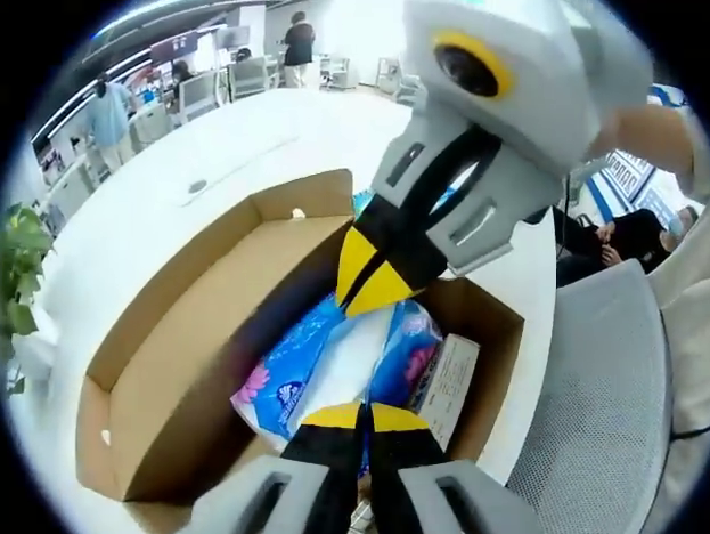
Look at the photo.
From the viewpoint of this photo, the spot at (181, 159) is 0.42 m away.
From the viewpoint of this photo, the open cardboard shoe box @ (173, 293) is 0.20 m away.
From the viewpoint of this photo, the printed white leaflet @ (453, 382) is 0.14 m away.
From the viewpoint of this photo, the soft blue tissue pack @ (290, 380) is 0.12 m away.
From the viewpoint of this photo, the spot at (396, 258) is 0.11 m away.
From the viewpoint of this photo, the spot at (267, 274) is 0.16 m away.
